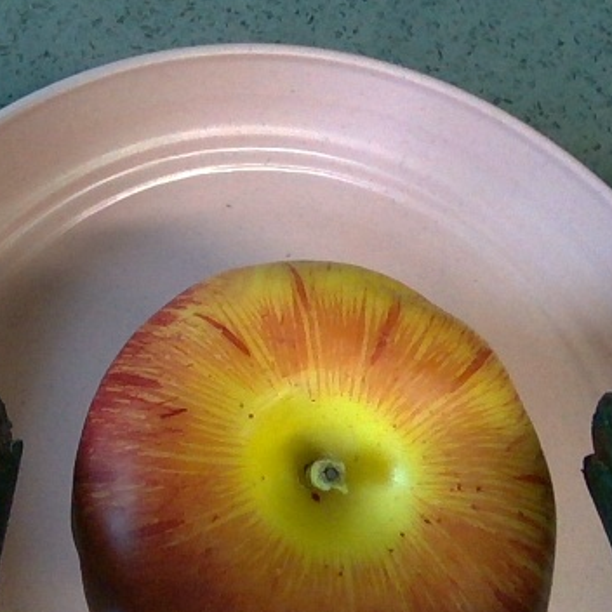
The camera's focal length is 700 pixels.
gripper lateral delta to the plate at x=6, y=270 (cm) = 5.5 left
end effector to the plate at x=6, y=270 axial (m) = 0.048
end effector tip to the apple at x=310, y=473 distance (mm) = 19
